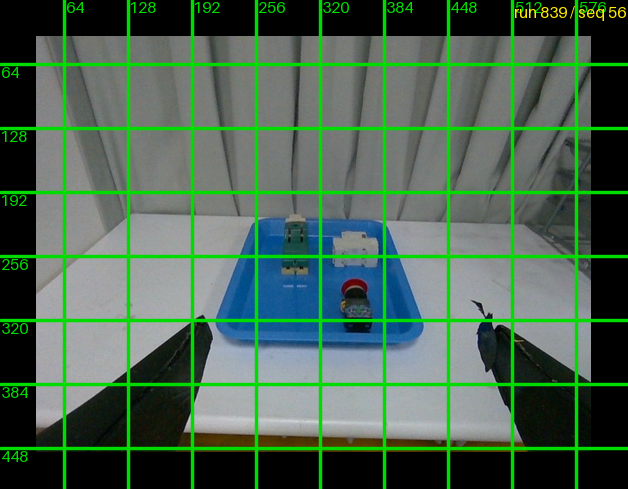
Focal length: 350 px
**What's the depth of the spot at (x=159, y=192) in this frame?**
73.2 cm

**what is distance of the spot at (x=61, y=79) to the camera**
56.8 cm

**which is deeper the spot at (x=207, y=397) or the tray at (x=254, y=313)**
the tray at (x=254, y=313)

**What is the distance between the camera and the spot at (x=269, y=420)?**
35.6 cm

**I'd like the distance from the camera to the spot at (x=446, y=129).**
64.2 cm

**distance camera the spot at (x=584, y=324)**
49.2 cm

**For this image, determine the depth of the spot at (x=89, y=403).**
6.6 cm

